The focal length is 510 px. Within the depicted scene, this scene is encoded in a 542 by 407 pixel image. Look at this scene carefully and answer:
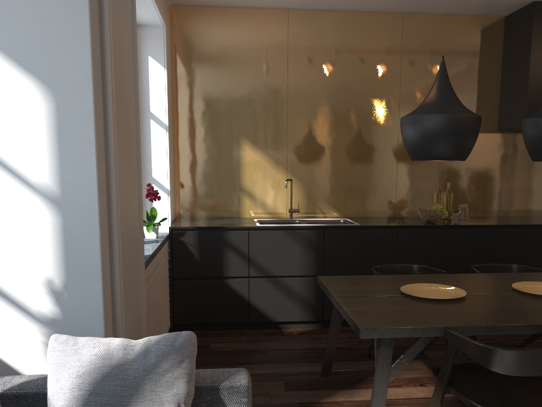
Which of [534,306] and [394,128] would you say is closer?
[534,306]

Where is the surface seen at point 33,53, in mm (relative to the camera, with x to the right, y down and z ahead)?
(-872, -549, 1945)

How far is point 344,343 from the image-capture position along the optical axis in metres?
3.95

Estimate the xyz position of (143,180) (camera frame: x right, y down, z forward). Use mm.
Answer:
(-1069, -189, 4339)

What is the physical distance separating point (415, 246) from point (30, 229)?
3.21 metres

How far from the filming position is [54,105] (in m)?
1.96

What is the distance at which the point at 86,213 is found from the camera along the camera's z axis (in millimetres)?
2001

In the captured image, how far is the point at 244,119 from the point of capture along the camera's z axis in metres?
4.84

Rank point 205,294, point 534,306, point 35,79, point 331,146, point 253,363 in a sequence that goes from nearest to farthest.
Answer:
1. point 35,79
2. point 534,306
3. point 253,363
4. point 205,294
5. point 331,146

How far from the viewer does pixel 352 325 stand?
7.68ft

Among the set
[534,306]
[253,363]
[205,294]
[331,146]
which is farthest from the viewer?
[331,146]

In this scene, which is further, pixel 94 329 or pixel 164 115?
pixel 164 115

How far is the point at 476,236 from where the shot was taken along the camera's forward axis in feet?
14.4

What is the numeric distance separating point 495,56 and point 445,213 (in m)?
1.67

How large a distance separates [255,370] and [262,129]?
231cm

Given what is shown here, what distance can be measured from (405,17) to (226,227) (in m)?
2.60

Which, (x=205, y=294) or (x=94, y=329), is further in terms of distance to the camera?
(x=205, y=294)

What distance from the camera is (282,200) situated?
4.93 m

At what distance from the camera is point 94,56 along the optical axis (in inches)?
78.9

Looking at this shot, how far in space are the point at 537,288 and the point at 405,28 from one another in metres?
2.89

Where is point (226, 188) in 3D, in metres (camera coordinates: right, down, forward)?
(-0.42, -0.14, 4.87)

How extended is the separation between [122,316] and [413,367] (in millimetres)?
2160

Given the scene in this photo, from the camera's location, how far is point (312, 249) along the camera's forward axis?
427 cm
